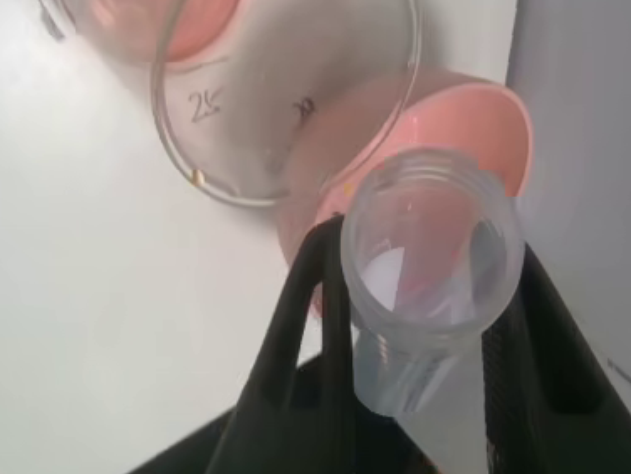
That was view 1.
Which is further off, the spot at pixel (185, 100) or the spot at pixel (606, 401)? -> the spot at pixel (185, 100)
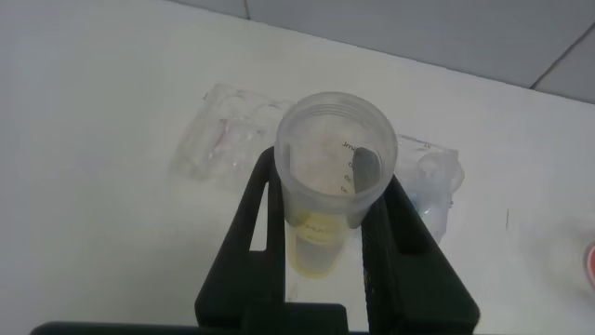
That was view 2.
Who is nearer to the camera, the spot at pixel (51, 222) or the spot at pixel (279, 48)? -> the spot at pixel (51, 222)
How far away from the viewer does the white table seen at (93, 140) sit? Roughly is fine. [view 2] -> approx. 36 cm
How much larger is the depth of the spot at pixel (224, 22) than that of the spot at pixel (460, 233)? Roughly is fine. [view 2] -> approx. 14 cm
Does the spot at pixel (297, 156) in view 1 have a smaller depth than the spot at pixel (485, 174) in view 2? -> yep
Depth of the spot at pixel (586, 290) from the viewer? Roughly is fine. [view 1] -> approx. 39 cm
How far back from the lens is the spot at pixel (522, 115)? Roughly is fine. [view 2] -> approx. 37 cm
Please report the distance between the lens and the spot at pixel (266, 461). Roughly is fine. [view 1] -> approx. 7 cm
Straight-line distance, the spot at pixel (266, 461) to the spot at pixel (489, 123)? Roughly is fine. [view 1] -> approx. 26 cm
